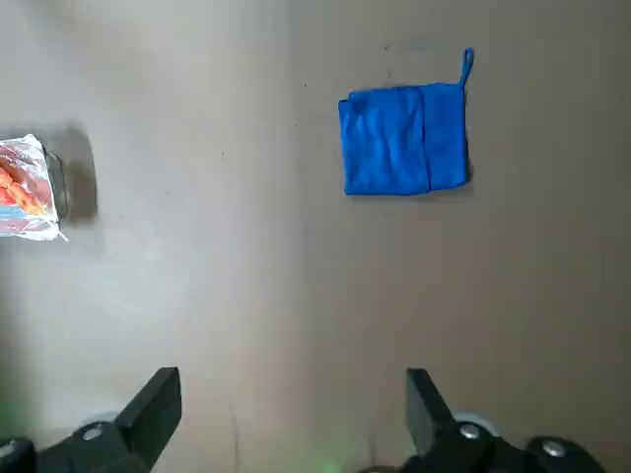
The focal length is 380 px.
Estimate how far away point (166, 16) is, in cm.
54.3
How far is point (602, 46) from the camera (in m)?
0.492
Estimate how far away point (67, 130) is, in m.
0.589
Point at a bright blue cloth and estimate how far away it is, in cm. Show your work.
Position in the image: (404, 138)
Edge pixels: (340, 129), (464, 120)
Size in pixels = √((464 − 340)² + (129 − 120)²) = 124 px
Actual size ≈ 17.1 cm
Depth = focal length × actual size / size in pixels = 380 × 17.1 / 124 = 52.4 cm
